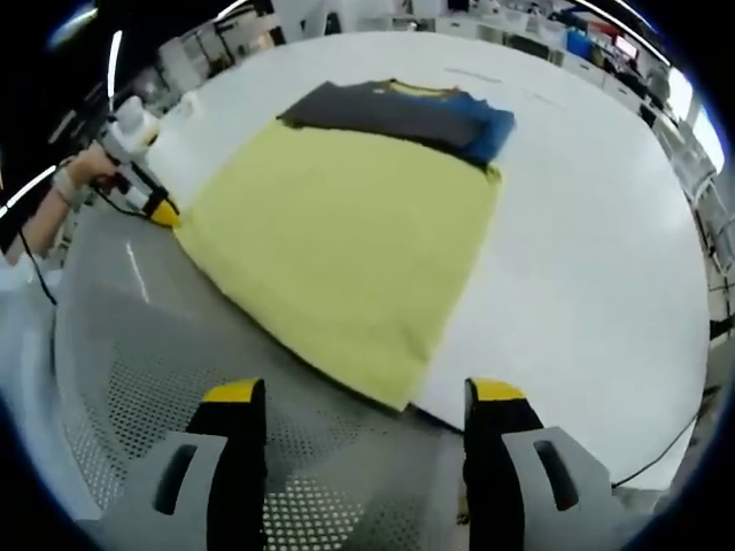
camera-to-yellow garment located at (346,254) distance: 0.201 metres
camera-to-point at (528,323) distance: 0.151 metres
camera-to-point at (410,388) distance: 0.147 metres
